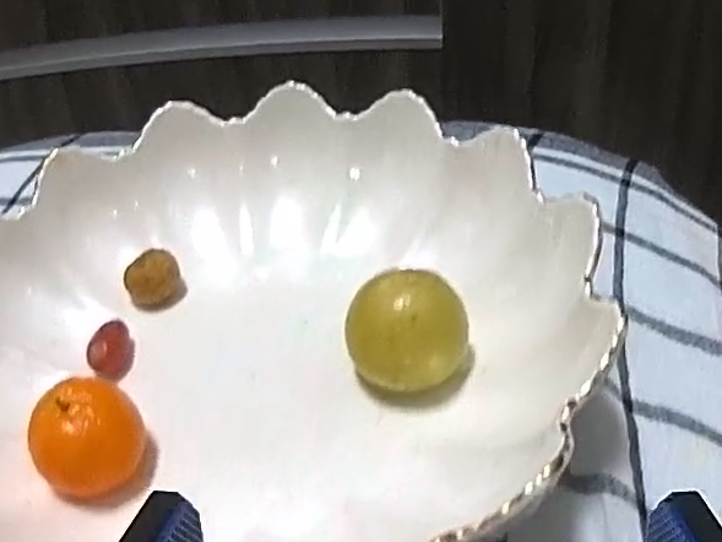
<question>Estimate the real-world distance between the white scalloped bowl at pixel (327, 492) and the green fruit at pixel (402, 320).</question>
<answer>about 2.7 inches</answer>
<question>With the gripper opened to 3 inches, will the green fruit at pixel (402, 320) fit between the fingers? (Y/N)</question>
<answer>Y</answer>
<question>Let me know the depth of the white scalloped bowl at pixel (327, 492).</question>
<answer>about 10.4 inches</answer>
